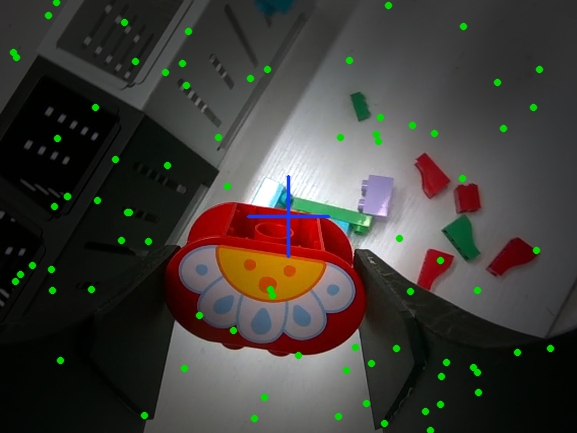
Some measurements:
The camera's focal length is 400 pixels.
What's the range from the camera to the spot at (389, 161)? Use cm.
approx. 34.6 cm
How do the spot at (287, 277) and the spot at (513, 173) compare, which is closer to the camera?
the spot at (287, 277)
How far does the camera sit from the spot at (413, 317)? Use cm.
approx. 8.3 cm
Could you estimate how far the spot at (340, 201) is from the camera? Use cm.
approx. 34.9 cm
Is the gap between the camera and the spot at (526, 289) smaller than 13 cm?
no
